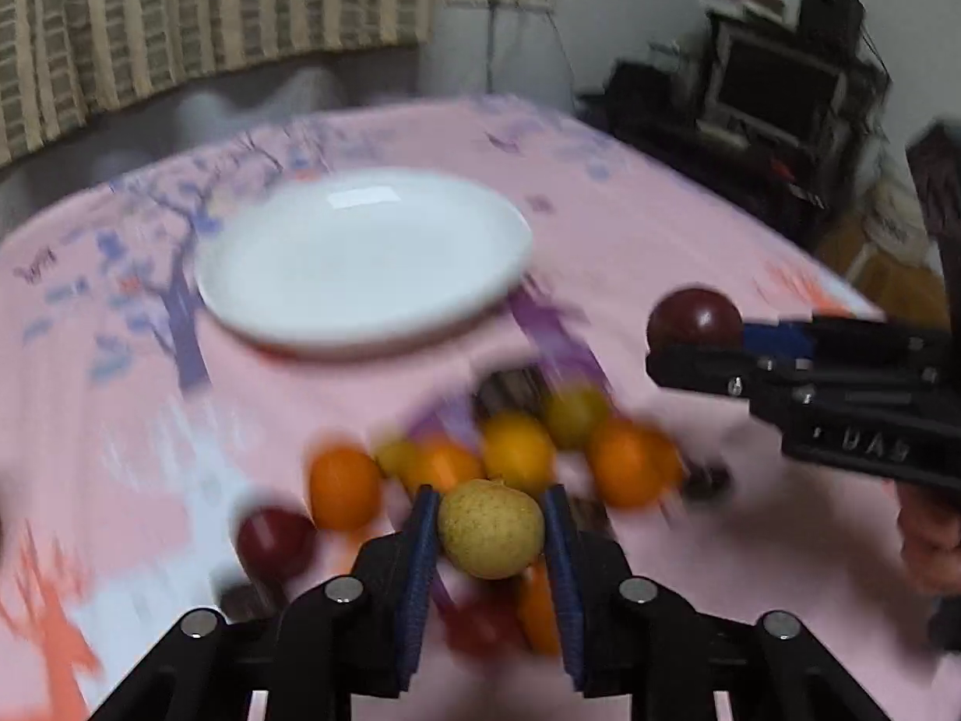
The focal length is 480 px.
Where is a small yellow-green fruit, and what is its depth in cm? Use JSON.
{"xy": [490, 529], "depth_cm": 11.0}
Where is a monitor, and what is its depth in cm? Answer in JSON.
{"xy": [769, 81], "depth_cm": 107.8}
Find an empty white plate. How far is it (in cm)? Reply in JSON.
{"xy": [364, 260], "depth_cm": 36.2}
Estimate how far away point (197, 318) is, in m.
0.30
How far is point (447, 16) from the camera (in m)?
0.95
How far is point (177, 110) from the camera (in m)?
0.77
